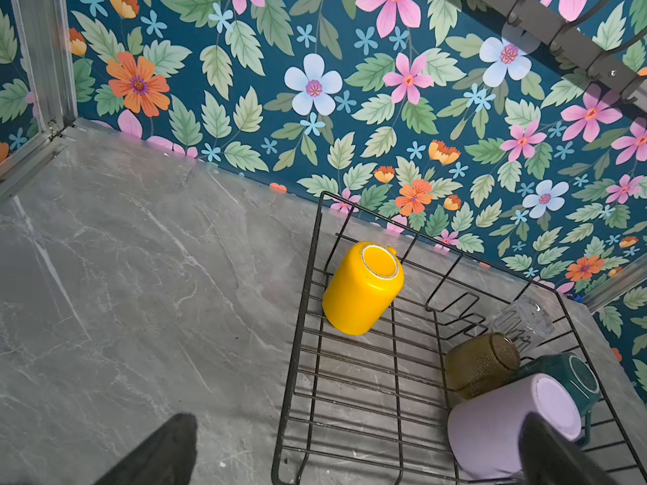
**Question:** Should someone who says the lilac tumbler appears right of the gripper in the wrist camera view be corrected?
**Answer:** No.

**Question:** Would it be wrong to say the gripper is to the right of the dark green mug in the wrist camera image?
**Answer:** Yes.

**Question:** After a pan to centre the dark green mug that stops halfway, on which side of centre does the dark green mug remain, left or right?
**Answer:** Right.

